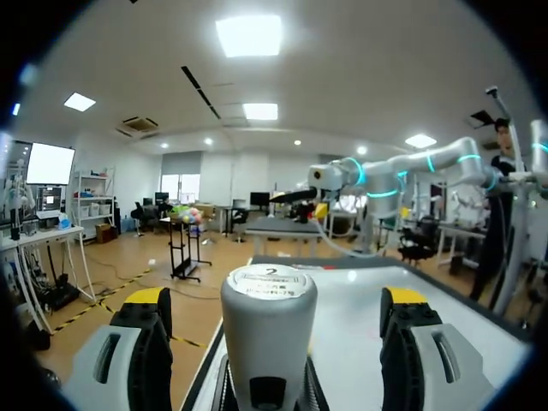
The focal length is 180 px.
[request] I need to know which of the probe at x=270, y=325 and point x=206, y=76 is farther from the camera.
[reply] Point x=206, y=76, it's more distant.
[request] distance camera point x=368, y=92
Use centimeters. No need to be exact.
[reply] 199 centimeters from the camera.
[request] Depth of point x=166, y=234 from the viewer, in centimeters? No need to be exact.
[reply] It's 412 centimeters away.
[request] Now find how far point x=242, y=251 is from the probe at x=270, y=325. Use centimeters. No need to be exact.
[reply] My estimate is 359 centimeters.
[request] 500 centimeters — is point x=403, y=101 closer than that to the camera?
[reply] Yes
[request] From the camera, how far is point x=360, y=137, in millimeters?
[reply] 3742 millimeters from the camera.
